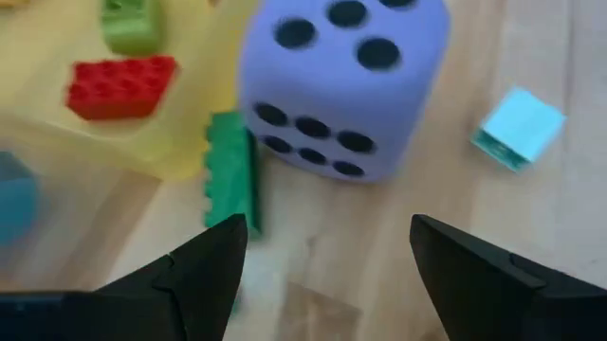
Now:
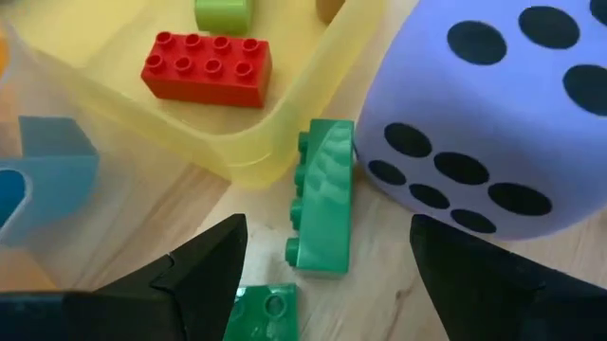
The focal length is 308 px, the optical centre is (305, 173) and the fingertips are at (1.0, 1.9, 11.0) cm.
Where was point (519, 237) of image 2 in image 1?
[381, 173]
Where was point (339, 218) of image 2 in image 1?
[243, 186]
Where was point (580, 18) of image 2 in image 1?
[371, 5]
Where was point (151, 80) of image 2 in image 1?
[75, 107]
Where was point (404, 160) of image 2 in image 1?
[280, 131]
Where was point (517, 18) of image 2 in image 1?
[324, 10]
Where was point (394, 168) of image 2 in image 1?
[280, 139]
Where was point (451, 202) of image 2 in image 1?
[327, 157]
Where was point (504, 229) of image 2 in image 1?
[368, 170]
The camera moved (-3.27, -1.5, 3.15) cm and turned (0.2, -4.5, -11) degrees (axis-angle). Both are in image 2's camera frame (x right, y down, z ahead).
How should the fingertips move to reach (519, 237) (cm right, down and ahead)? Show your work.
Match in image 1: (381, 173)
Lens distortion: small
Without the rotation = (381, 173) rotated by (-0.2, 4.5, 11) degrees = (406, 191)
Shift in x = 406 − 519 = -113 px
Pixels from centre = 406 − 305 = 101 px
Depth = (focal length × move right − pixels from centre × move ahead) ÷ shift = (308 × (-3.27) − 101 × 3.15) ÷ (-113) = (-1007.16 − 318.15) ÷ (-113) = -1325.31 ÷ (-113) = 11.7 cm
Right of the camera = (x − centre x) × depth ÷ focal length = (519 − 305) × 11.7 ÷ 308 = 8.1 cm
Down from the camera = (y − centre y) × depth ÷ focal length = (237 − 173) × 11.7 ÷ 308 = 2.4 cm
Offset = (right, down, depth) − fingertips = (8.1, 2.4, 11.7) − (1.0, 1.9, 11.0) = (7.1, 0.5, 0.7) cm
Between the fingers? no
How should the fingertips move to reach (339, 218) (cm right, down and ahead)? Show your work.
Match in image 1: (243, 186)
Lens distortion: small
Without the rotation = (243, 186) rotated by (-0.2, 4.5, 11) degrees = (266, 177)
Shift in x = 266 − 339 = -73 px
Pixels from centre = 266 − 305 = -39 px
Depth = (focal length × move right − pixels from centre × move ahead) ÷ shift = (308 × (-3.27) − (-39) × 3.15) ÷ (-73) = (-1007.16 − (-122.85)) ÷ (-73) = -884.31 ÷ (-73) = 12.1 cm
Right of the camera = (x − centre x) × depth ÷ focal length = (339 − 305) × 12.1 ÷ 308 = 1.3 cm
Down from the camera = (y − centre y) × depth ÷ focal length = (218 − 173) × 12.1 ÷ 308 = 1.8 cm
Offset = (right, down, depth) − fingertips = (1.3, 1.8, 12.1) − (1.0, 1.9, 11.0) = (0.3, -0.1, 1.1) cm
Between the fingers? maybe
